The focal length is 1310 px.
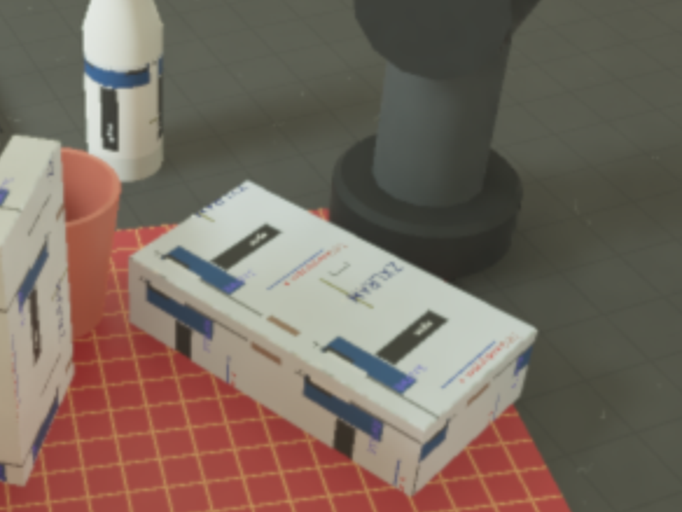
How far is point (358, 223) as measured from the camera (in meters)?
0.691

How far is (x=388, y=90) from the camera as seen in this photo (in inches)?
26.49

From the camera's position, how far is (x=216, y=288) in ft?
2.008

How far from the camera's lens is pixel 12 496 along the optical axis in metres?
0.553

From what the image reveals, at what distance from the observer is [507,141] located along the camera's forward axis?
81.7 centimetres

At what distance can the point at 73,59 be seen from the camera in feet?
2.812

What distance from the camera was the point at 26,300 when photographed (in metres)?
0.521
